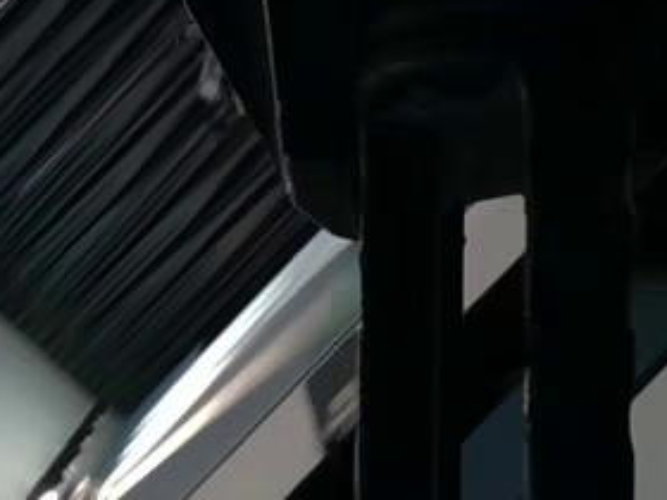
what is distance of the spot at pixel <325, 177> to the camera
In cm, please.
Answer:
8.0
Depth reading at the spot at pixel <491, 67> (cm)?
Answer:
6.5
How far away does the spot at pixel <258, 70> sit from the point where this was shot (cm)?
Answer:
7.9
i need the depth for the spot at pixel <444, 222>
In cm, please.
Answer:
7.2
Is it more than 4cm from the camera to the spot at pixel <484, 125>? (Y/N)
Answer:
Y
